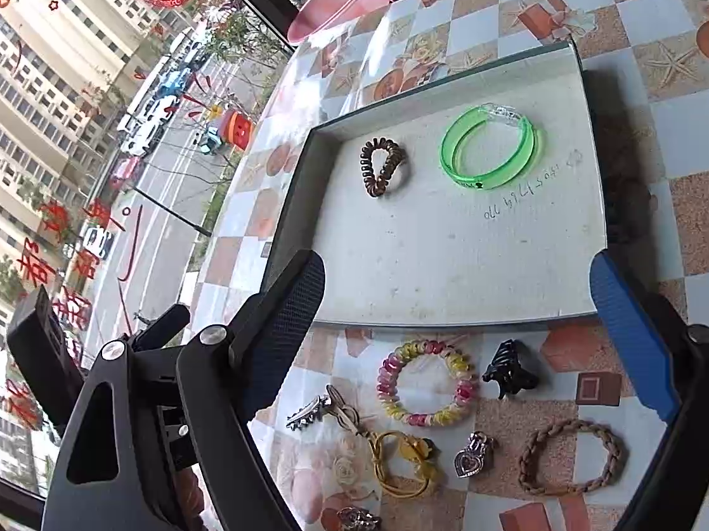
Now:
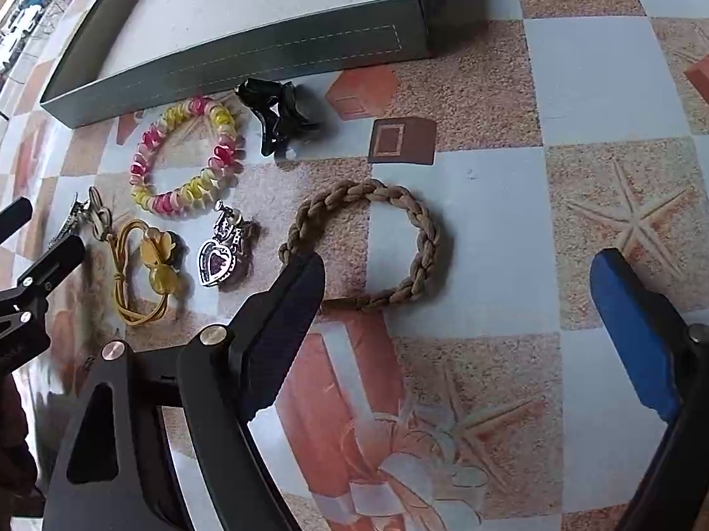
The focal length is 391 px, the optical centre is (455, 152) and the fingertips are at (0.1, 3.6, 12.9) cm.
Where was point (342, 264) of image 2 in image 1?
[558, 465]
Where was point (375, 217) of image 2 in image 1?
[580, 438]
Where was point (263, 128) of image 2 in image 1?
[494, 375]
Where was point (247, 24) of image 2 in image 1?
[459, 276]
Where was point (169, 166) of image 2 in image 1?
[409, 387]
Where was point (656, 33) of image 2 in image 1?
out of view
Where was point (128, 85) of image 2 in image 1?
[366, 320]
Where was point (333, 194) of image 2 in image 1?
[554, 429]
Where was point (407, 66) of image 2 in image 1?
[599, 329]
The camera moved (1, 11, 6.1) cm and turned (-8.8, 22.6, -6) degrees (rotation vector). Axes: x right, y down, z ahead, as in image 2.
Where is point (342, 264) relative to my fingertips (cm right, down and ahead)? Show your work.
Match in image 1: (558, 465)
Lens distortion: too large to triangulate
Depth ≈ 12.9 cm
Right of the camera ≈ -4.0 cm
Down from the camera ≈ 3.9 cm
Offset = (right, down, depth) - fingertips = (-4.0, 3.9, 12.9) - (0.1, 3.6, 12.9) = (-4.1, 0.3, 0.0) cm
Between the fingers? maybe
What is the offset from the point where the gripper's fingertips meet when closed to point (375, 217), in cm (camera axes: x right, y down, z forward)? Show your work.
Match in image 1: (580, 438)
Lens distortion: too large to triangulate
Depth ≈ 13.6 cm
Right of the camera = (x - centre x) · depth / focal length = (375 - 455) · 13.6 / 391 = -2.8 cm
Down from the camera = (y - centre y) · depth / focal length = (217 - 152) · 13.6 / 391 = 2.3 cm
Offset = (right, down, depth) - fingertips = (-2.8, 2.3, 13.6) - (0.1, 3.6, 12.9) = (-2.9, -1.3, 0.7) cm
Between the fingers? maybe
